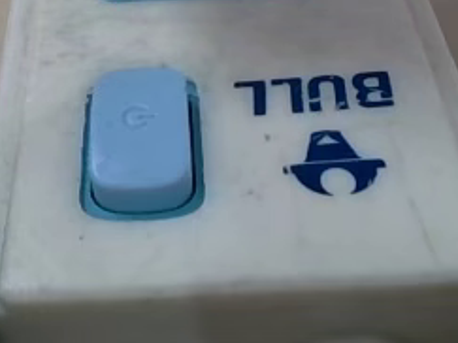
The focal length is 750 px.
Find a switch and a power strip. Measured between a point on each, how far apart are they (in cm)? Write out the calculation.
Switch: pixel (142, 149), depth ≈ 7.5 cm
Power strip: pixel (351, 247), depth ≈ 7.0 cm
Gap in the image plane ≈ 2.2 cm
Depth gap = 7.5 - 7.0 = 0.5 cm
Distance = √(gap in the image plane² + depth gap²) = √(2.2² + 0.5²) = 2.3 cm
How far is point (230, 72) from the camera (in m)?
0.086
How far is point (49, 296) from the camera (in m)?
0.068
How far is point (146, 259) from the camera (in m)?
0.070
